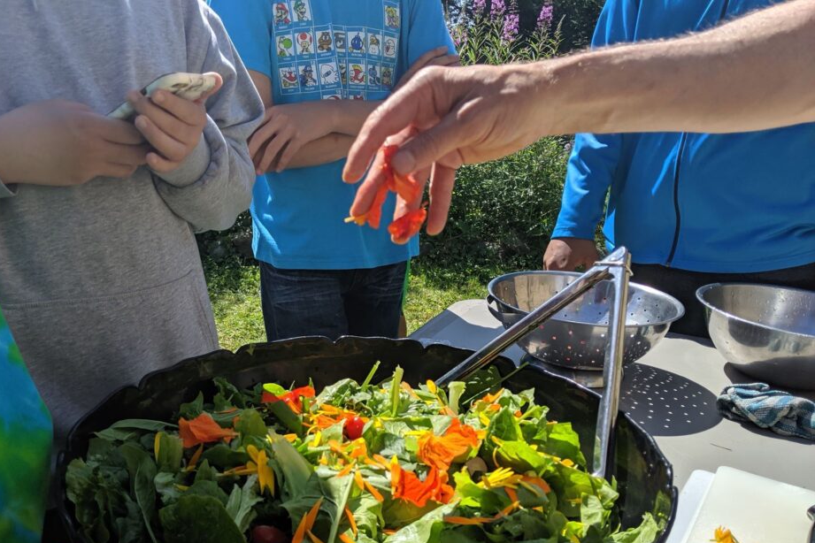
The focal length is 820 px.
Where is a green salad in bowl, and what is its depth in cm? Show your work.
Position in the image: (356, 504)
Edges: (70, 491), (664, 518)
Size in the image = √((664 - 70)² + (518 - 491)²) = 595 px
Actual size ≈ 45.7 cm
Distance = focal length × actual size / size in the image = 820 × 45.7 / 595 = 63.0 cm
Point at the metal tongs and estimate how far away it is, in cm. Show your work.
Position in the image: (612, 355)
Edges: (592, 474), (619, 248)
Size in the image = √((619 - 592)² + (474 - 248)²) = 228 px
Actual size ≈ 20.4 cm
Distance = focal length × actual size / size in the image = 820 × 20.4 / 228 = 73.4 cm
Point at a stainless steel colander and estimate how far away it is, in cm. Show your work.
Position in the image: (581, 317)
Edges: (488, 306), (670, 326)
Size in the image = √((670 - 488)² + (326 - 306)²) = 183 px
Actual size ≈ 23.1 cm
Distance = focal length × actual size / size in the image = 820 × 23.1 / 183 = 103.5 cm
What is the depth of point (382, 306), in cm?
135.2
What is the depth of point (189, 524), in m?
0.587
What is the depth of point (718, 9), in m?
1.164
